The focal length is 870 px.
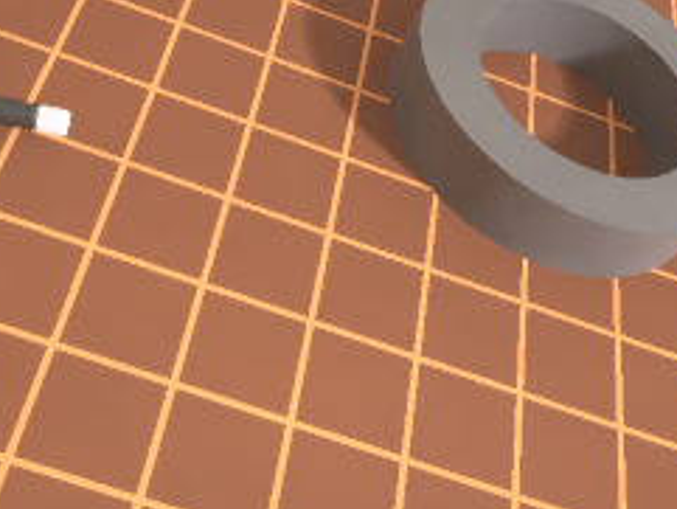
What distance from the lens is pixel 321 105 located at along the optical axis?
278 mm

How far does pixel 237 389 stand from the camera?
8.36 inches

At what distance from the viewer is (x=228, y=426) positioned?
0.206 metres

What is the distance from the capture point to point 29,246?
21.3 centimetres

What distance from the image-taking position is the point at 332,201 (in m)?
0.258

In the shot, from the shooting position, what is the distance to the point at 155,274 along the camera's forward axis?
222 millimetres

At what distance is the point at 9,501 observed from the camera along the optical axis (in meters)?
0.177

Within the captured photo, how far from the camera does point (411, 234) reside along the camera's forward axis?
0.262m

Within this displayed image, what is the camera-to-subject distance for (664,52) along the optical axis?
1.035 ft

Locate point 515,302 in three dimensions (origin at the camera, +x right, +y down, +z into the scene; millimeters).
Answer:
(50, 14, 262)
